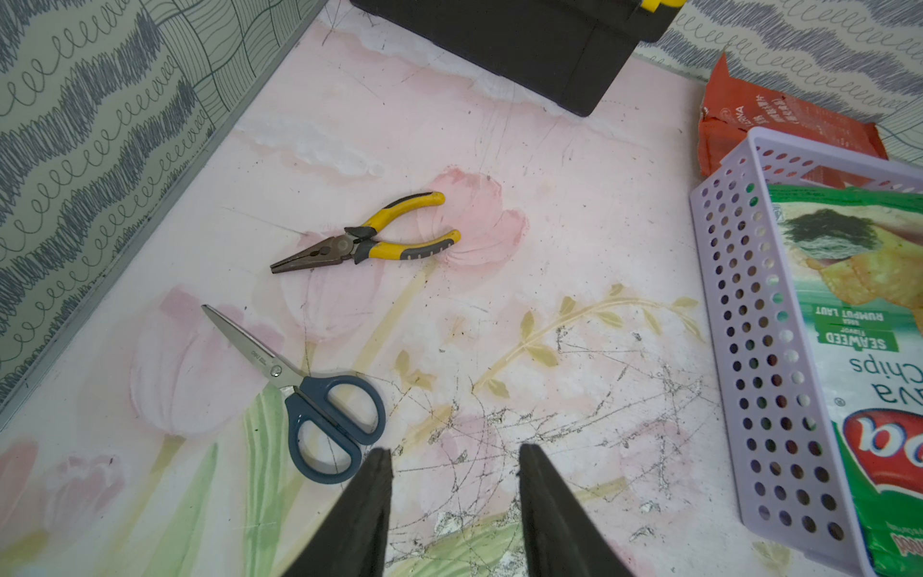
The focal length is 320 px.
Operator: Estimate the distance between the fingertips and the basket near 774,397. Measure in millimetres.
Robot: 288mm
